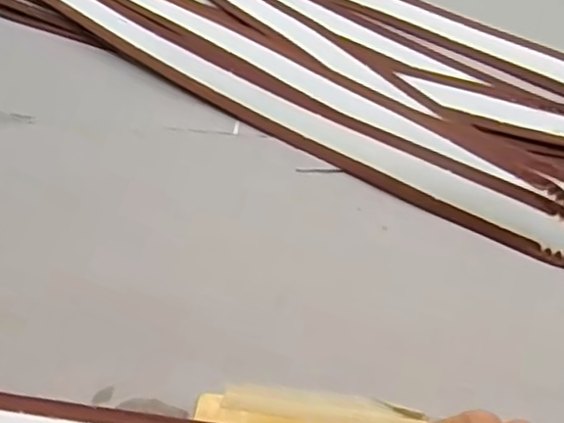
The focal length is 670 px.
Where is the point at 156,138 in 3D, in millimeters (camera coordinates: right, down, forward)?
(-87, -51, 469)

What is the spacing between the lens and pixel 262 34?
512 mm

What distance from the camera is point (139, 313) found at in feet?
1.32

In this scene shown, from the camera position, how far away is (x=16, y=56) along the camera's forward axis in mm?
522

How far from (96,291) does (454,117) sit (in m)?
0.26

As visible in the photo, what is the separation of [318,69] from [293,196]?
0.11 metres

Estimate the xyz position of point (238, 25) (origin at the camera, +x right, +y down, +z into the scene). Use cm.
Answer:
(-3.4, -14.6, 52.2)

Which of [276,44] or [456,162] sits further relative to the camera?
[276,44]

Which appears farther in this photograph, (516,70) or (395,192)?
(516,70)

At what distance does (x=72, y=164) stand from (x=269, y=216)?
14.4 centimetres

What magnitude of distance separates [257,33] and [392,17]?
0.11 m

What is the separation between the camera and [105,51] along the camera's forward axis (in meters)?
0.52

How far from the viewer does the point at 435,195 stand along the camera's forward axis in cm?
41.4

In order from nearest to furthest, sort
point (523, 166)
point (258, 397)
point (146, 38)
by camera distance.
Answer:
1. point (258, 397)
2. point (523, 166)
3. point (146, 38)

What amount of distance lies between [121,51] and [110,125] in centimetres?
7.2

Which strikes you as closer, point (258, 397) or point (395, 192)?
point (258, 397)

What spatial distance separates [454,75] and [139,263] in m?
0.26

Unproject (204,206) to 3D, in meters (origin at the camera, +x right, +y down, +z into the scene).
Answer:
(-0.050, -0.004, 0.440)

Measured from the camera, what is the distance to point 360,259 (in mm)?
412

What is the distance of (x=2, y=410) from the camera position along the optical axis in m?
0.36

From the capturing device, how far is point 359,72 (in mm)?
480

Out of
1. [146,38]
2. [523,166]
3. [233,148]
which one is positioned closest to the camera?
[523,166]

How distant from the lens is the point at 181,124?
47.3 centimetres
